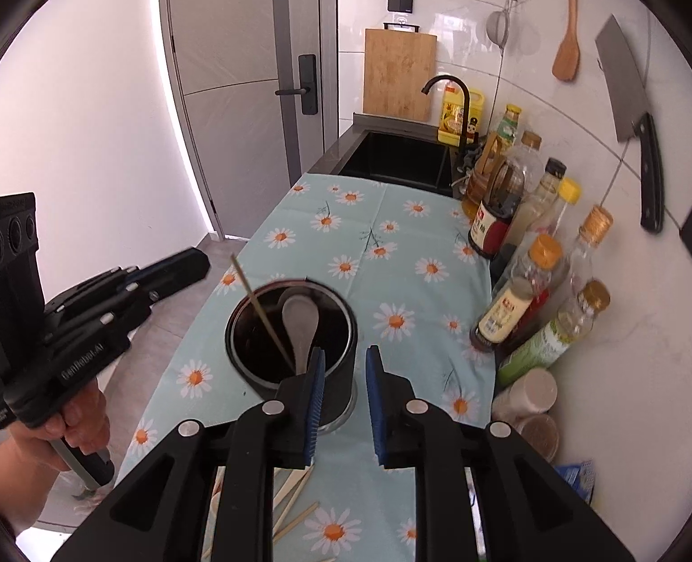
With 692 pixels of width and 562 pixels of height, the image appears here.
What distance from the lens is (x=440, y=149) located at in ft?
2.958

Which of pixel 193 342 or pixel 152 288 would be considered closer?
pixel 152 288

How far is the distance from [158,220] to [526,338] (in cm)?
172.2

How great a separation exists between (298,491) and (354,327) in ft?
0.713

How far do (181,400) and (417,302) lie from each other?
1.275 ft

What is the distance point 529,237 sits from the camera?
1.103ft

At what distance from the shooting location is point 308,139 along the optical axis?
3.721 feet

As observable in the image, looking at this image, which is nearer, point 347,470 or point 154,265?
point 154,265

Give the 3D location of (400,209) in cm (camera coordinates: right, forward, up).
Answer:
(12.2, 59.2, 16.0)

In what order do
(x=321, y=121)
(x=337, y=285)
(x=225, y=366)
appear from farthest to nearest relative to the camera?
(x=321, y=121) > (x=337, y=285) > (x=225, y=366)

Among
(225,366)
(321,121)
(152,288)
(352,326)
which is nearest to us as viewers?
(152,288)

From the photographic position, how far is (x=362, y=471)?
0.268 meters

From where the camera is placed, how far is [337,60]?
810mm

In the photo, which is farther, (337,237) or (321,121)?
(321,121)

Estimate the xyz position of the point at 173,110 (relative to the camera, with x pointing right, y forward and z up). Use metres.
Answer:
(-0.946, 1.077, 0.951)

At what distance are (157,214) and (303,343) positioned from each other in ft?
5.005

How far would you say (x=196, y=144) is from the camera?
125.5 cm

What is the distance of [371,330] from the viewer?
39.5 cm

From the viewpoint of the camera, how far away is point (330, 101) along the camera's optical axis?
96.1 centimetres

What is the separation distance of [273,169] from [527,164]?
48.46 inches

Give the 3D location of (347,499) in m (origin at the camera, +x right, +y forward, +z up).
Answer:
(0.002, 0.244, -0.251)

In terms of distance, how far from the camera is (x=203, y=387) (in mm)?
328

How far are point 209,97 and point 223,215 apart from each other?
0.798m
